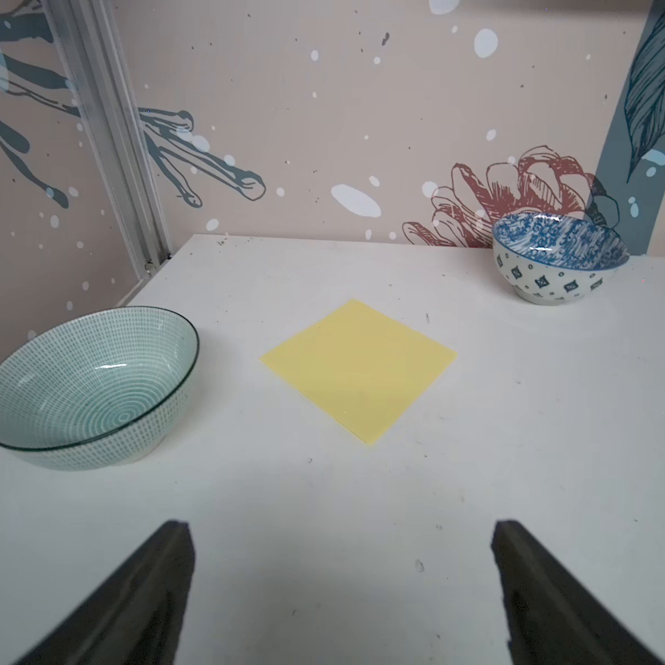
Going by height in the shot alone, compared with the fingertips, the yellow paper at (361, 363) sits higher.
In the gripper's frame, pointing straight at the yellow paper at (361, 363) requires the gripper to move down.
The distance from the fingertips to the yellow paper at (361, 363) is 8.3 inches.
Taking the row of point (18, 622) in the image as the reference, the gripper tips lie above it.
